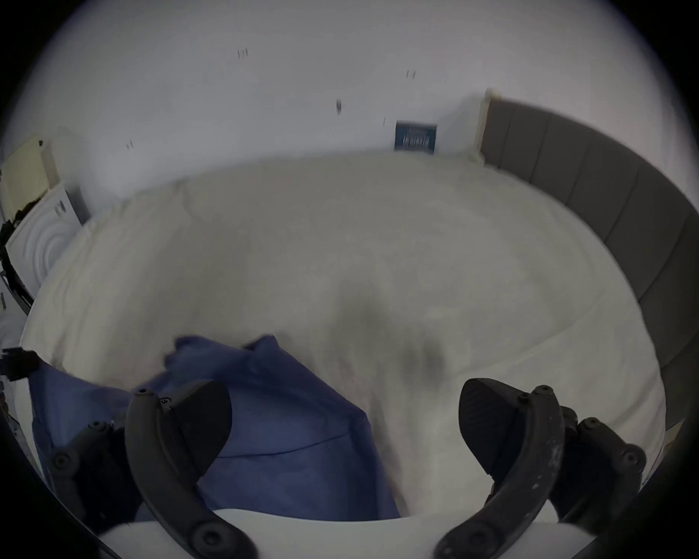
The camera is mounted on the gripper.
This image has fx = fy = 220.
I want to know how far the spot at pixel column 324, row 380 is from the camera. Tell me briefly.
The spot at pixel column 324, row 380 has a depth from the camera of 16.9 cm.

I want to know how far the spot at pixel column 480, row 363 is from the camera. Tell me briefly.
The spot at pixel column 480, row 363 has a depth from the camera of 17.1 cm.

I want to know how far the spot at pixel column 370, row 457 is from the camera. Tell me briefly.
The spot at pixel column 370, row 457 has a depth from the camera of 12.5 cm.

I want to know how far the spot at pixel column 418, row 117 is from the camera. Tell me briefly.
The spot at pixel column 418, row 117 has a depth from the camera of 67.0 cm.

I want to know how far the spot at pixel column 275, row 274 is from the camera. Tell me briefly.
The spot at pixel column 275, row 274 has a depth from the camera of 25.1 cm.

